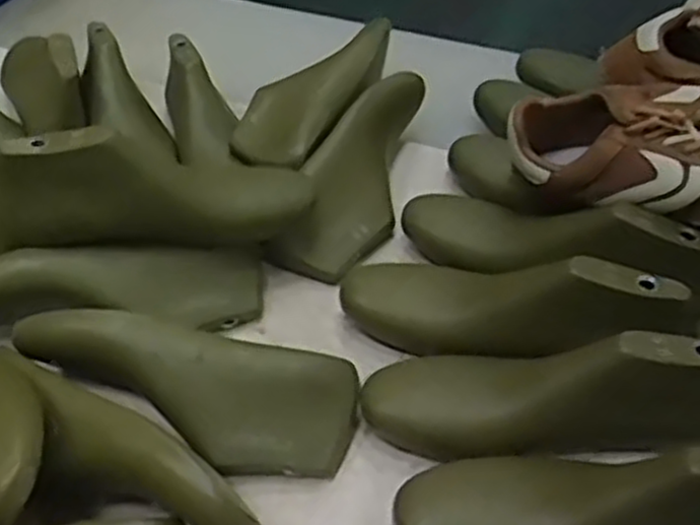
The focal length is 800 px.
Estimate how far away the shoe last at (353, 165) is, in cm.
76.0
